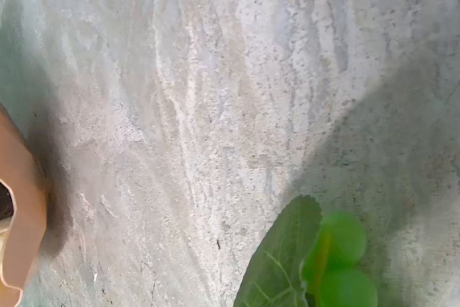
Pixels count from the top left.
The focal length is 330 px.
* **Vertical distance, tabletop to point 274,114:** 0.0 cm
